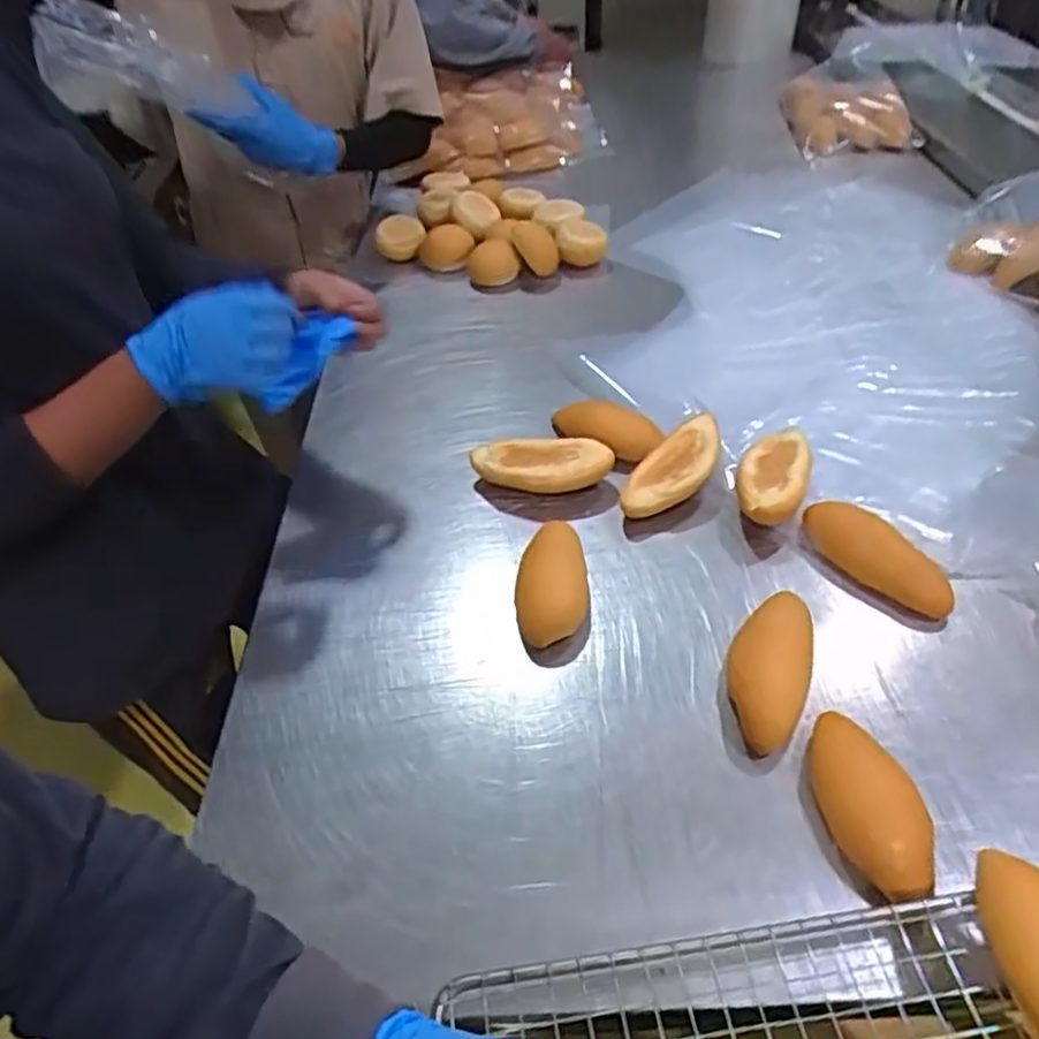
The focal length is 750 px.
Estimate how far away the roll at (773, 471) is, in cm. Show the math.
Endpoints: (774, 432), (774, 527)
True span ≈ 9.7 cm
Span in the image = 527 - 432 = 95 px
Distance from the camera = focal length × true span / span in the image = 750 × 9.7 / 95 = 76.6 cm
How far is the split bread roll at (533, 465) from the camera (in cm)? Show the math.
Endpoints: (470, 464), (615, 462)
True span ≈ 15.8 cm
Span in the image = √((615 - 470)² + (464 - 462)²) = 145 px
Distance from the camera = focal length × true span / span in the image = 750 × 15.8 / 145 = 81.7 cm
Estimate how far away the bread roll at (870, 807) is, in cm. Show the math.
Endpoints: (825, 711), (920, 899)
True span ≈ 15.0 cm
Span in the image = √((920 - 825)² + (899 - 711)²) = 211 px
Distance from the camera = focal length × true span / span in the image = 750 × 15.0 / 211 = 53.3 cm
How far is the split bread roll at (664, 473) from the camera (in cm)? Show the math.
Endpoints: (626, 517), (718, 428)
True span ≈ 13.6 cm
Span in the image = √((718 - 626)² + (517 - 428)²) = 128 px
Distance from the camera = focal length × true span / span in the image = 750 × 13.6 / 128 = 79.7 cm
